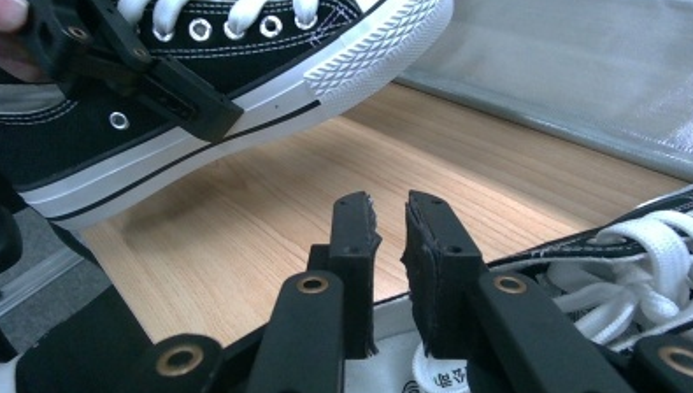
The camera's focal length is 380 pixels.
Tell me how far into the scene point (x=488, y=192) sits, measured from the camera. 9.1 in
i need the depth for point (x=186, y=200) 10.8 in
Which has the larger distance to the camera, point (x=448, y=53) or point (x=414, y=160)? point (x=448, y=53)
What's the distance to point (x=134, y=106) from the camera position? 6.9 in
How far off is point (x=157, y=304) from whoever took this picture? 8.6 in
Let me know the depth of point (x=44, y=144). 7.2 in
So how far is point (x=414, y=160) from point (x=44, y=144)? 8.1 in
